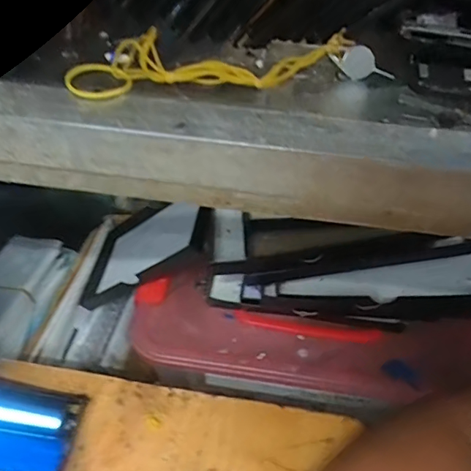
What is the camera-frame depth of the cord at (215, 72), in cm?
21.8
